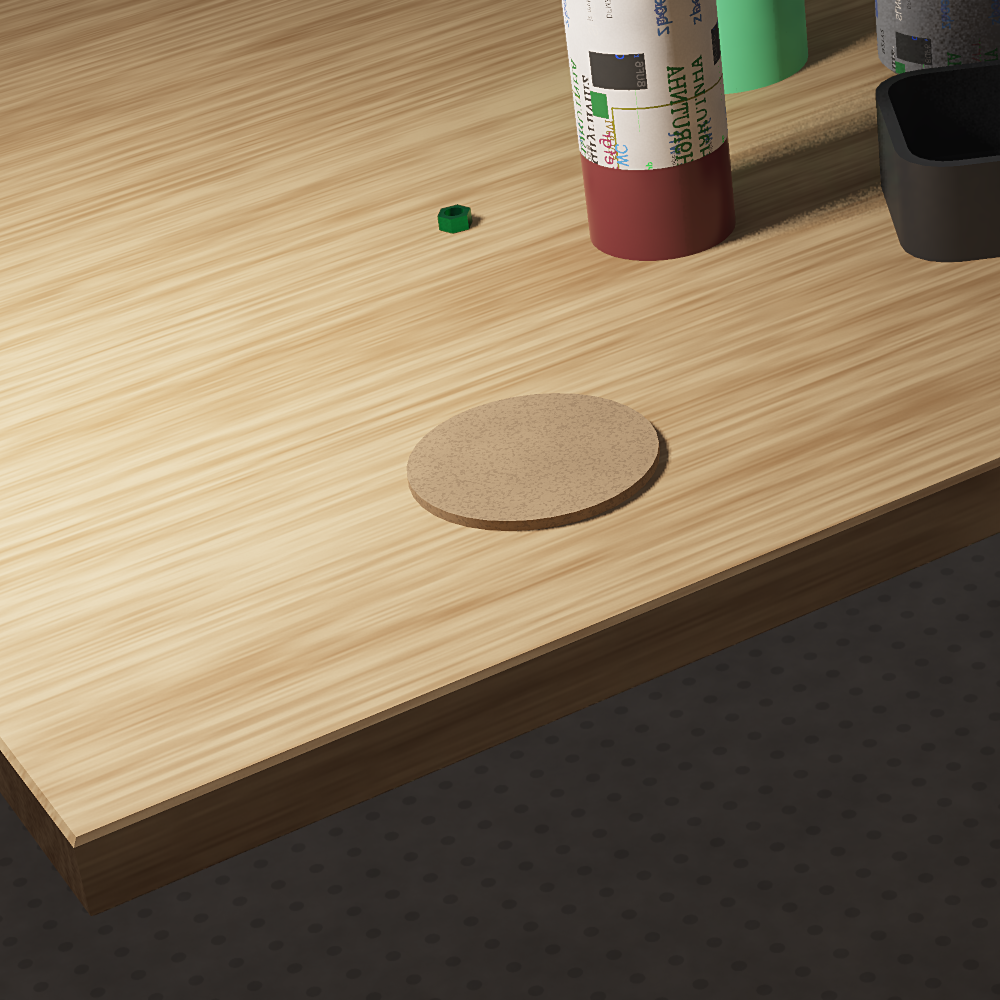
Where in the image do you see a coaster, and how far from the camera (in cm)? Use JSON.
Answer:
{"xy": [533, 462], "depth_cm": 102.0}

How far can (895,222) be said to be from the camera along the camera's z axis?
1151mm

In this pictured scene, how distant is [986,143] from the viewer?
3.935 feet

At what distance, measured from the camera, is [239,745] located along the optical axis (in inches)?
35.36

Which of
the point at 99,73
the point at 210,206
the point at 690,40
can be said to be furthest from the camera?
the point at 99,73

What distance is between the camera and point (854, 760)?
8.035 ft

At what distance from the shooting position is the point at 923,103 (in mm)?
1190

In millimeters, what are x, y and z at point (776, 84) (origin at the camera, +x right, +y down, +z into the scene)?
(124, -187, 1297)

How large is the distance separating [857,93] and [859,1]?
0.363ft

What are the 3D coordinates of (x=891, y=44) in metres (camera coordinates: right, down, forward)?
(0.173, -0.201, 1.272)

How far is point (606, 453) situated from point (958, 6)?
336mm

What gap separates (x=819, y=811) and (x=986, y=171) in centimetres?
134.8

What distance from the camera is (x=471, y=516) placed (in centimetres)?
99.3

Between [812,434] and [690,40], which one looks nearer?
[812,434]

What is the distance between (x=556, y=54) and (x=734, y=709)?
1.25 metres

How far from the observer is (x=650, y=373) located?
1.07 meters

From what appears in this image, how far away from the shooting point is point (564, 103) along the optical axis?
1.31 meters
